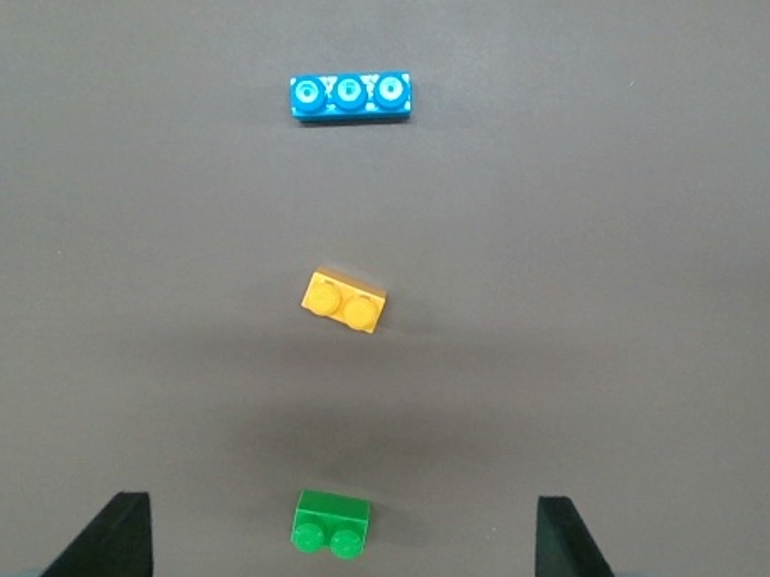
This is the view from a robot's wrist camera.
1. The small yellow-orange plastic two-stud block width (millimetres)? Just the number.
37
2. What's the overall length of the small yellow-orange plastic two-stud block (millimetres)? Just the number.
62
